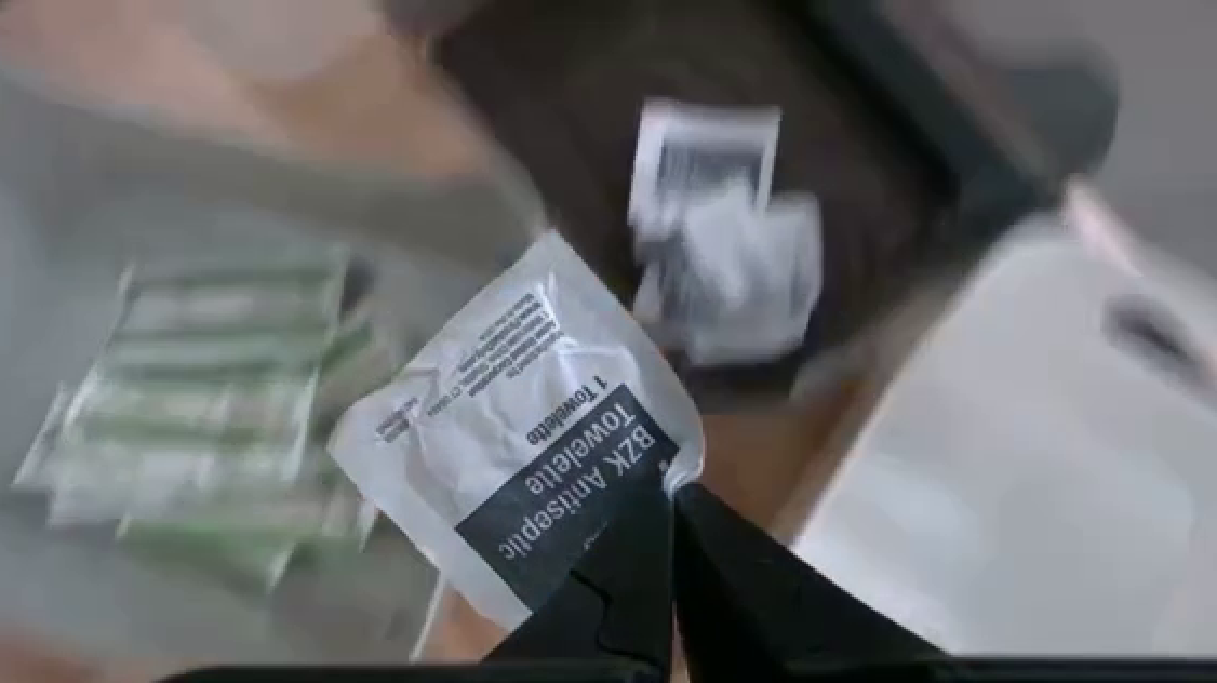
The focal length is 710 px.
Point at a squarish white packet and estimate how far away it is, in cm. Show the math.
Pixel: (528, 424)
Edges: (414, 539), (643, 335)
Size in the image = √((643 − 414)² + (539 − 335)²) = 307 px
Real size ≈ 5.1 cm
Distance from the camera = focal length × real size / size in the image = 710 × 5.1 / 307 = 11.8 cm
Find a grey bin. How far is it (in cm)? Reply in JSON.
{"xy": [63, 191], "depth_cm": 24.4}
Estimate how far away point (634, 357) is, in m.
0.116
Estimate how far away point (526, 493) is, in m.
0.116
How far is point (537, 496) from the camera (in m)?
0.115
